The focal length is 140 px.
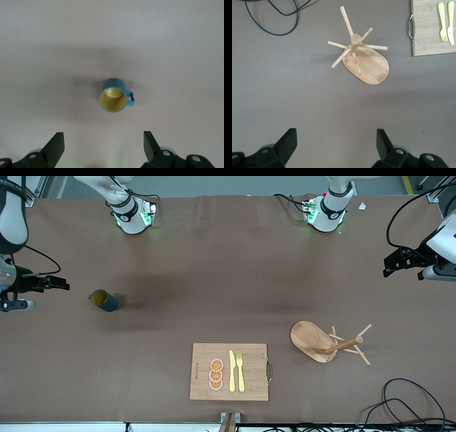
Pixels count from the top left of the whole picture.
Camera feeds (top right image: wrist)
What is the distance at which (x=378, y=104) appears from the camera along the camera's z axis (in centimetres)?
62.4

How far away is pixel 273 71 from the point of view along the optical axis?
61.2cm

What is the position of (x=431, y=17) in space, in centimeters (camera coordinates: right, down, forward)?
(36.0, -28.4, 56.2)

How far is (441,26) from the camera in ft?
1.854

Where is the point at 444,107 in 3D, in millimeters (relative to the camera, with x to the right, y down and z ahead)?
(462, 104, 623)

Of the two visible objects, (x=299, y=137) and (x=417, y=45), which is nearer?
(x=417, y=45)

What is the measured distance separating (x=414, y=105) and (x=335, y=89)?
37.4 cm

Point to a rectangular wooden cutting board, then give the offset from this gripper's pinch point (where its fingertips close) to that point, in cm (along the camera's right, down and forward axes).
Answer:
[428, 39], offset (36.5, -26.0, 40.8)

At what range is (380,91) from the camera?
0.617 m

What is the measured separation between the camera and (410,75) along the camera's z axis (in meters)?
0.608

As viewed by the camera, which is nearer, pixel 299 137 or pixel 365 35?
pixel 365 35

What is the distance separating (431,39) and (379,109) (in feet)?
1.226

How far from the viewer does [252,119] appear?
63.8 cm

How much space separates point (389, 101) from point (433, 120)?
229mm

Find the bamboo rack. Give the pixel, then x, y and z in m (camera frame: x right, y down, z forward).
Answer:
(362, 58), at (0.076, -0.120, 0.590)

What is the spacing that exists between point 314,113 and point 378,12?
53.2 centimetres

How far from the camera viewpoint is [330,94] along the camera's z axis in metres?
0.621

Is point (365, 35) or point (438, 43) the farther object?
point (438, 43)

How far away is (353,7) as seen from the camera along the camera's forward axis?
0.578 m
